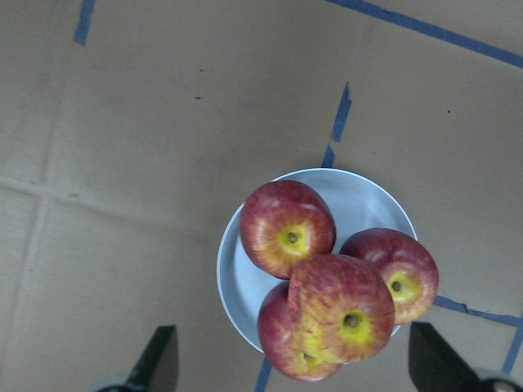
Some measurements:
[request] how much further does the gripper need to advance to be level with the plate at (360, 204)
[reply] 188 millimetres
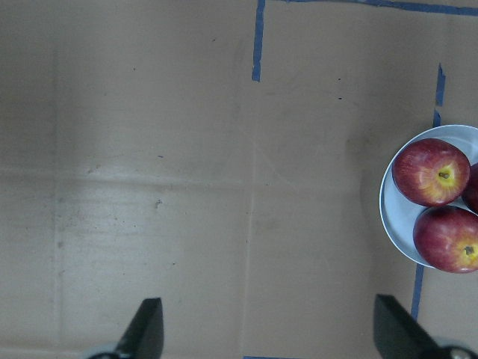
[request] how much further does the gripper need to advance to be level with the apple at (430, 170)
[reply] 226 millimetres
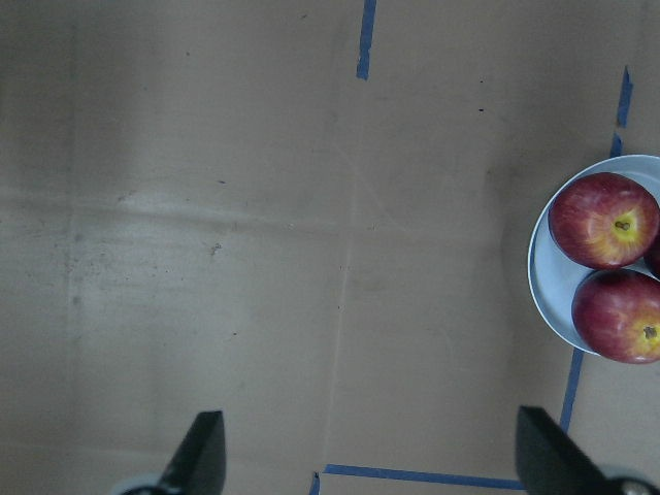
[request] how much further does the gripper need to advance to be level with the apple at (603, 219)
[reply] 217 millimetres
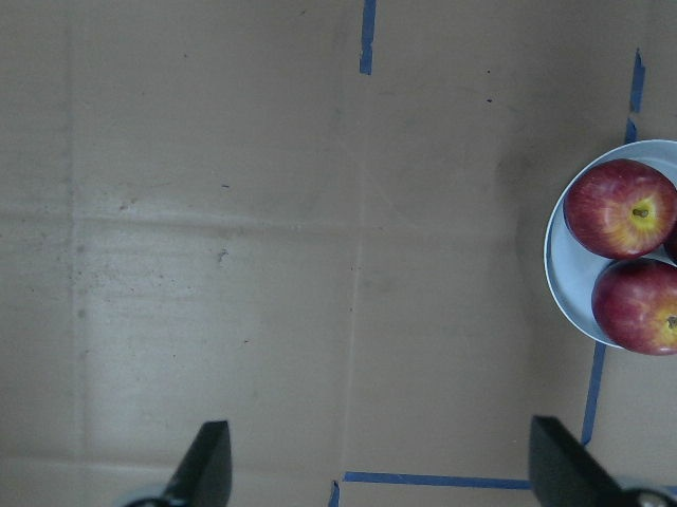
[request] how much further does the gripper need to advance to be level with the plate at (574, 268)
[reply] 284 millimetres
